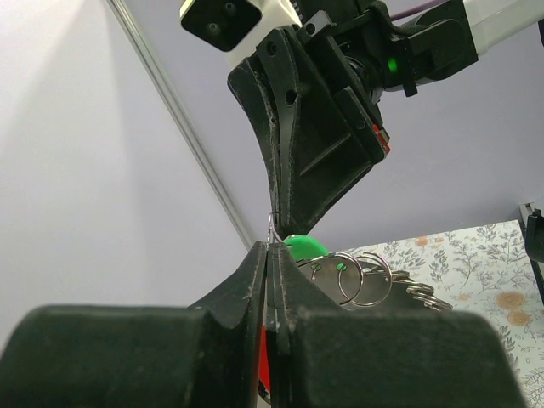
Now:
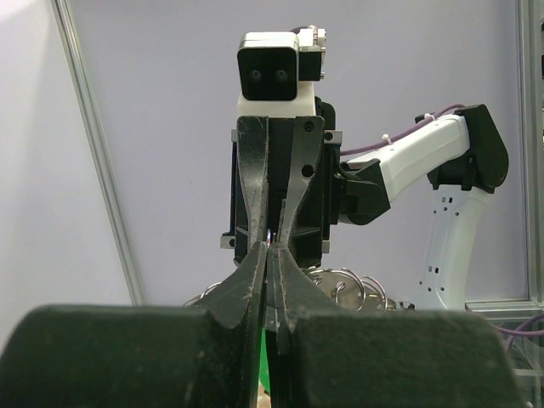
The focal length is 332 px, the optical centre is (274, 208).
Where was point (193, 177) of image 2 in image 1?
hidden
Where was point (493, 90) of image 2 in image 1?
out of view
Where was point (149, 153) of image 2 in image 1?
[222, 105]
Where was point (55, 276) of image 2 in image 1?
[177, 235]
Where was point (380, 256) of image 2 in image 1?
[491, 154]
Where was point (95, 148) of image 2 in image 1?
[175, 114]
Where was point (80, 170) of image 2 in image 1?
[169, 139]
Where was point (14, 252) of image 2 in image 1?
[140, 222]
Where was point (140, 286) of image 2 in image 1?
[248, 230]
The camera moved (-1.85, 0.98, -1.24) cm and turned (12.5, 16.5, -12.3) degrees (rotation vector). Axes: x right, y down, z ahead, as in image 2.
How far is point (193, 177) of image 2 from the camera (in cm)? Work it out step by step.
Same point in image 1: hidden, so can't triangulate
Depth ≈ 88.1 cm
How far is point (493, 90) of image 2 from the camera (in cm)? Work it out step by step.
Same point in image 1: out of view, so can't triangulate
Depth ≈ 68.3 cm
